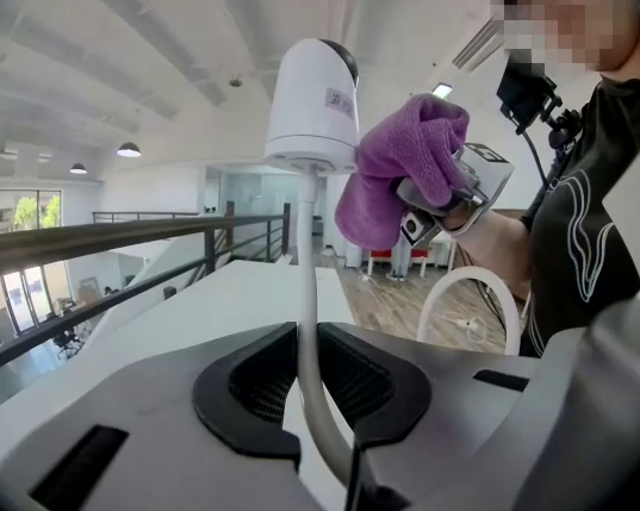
Q1. In terms of distance to the camera, which is greater: the spot at pixel (x=324, y=251) or the spot at pixel (x=378, y=301)?
A1. spot at pixel (x=324, y=251)

Q2. The spot at pixel (x=267, y=74) closer than the spot at pixel (x=160, y=180)?
A2. yes

Q3. What is the depth value of the spot at pixel (x=238, y=139) in m?
A3. 3.71

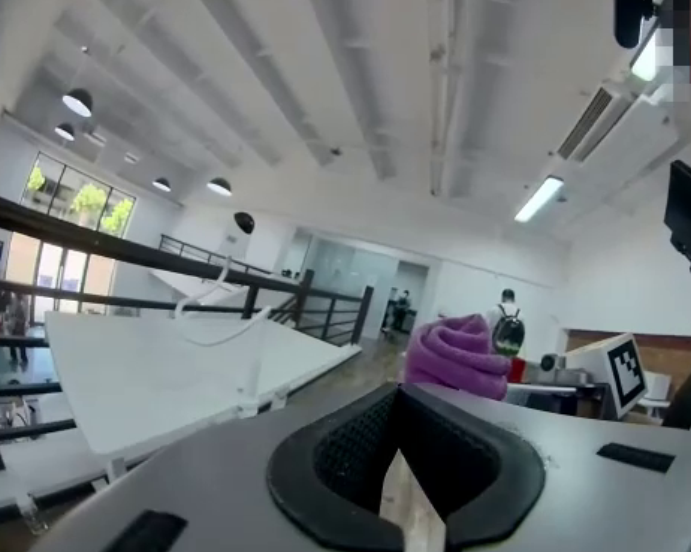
Q4. In terms of distance to the camera, which is greater: the spot at pixel (x=570, y=314) or the spot at pixel (x=349, y=163)?
A4. spot at pixel (x=349, y=163)

Q5. The spot at pixel (x=392, y=261) closer than the spot at pixel (x=551, y=241)?
A5. no

Q6. What is the depth value of the spot at pixel (x=269, y=102) in m?
A6. 3.64

